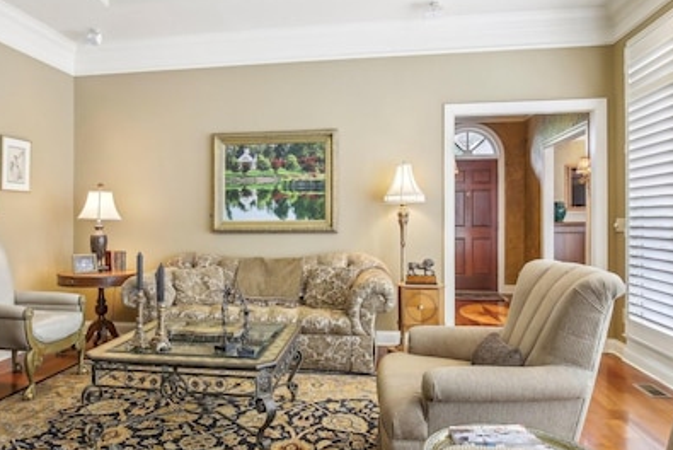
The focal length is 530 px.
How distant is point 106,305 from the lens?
4965 mm

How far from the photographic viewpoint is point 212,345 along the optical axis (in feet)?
10.0

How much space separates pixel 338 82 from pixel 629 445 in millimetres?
3555

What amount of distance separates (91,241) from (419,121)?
3299mm

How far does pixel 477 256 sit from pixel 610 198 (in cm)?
400

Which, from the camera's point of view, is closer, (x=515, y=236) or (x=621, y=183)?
(x=621, y=183)

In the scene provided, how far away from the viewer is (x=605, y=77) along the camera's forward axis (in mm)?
4916

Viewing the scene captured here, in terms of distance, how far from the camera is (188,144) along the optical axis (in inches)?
204

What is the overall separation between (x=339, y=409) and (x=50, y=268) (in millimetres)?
3264

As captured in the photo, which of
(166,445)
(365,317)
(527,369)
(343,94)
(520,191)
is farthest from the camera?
(520,191)

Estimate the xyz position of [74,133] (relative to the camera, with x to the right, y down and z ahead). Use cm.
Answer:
(-272, -95, 524)

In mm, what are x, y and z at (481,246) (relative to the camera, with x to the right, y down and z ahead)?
(2253, 322, 8815)

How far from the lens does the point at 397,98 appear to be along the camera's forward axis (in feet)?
16.5

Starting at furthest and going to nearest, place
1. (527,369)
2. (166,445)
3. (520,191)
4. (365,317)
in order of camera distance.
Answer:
1. (520,191)
2. (365,317)
3. (166,445)
4. (527,369)

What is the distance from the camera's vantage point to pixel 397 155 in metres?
5.06

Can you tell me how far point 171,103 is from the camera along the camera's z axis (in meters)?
5.18

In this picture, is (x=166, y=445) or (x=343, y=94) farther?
(x=343, y=94)

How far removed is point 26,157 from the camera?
4524mm

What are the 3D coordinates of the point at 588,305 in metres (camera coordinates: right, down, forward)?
(0.98, 0.32, 2.26)

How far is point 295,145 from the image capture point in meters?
5.10

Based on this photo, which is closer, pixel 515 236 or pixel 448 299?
pixel 448 299

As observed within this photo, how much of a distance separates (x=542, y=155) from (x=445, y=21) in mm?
3768

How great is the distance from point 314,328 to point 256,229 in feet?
4.51
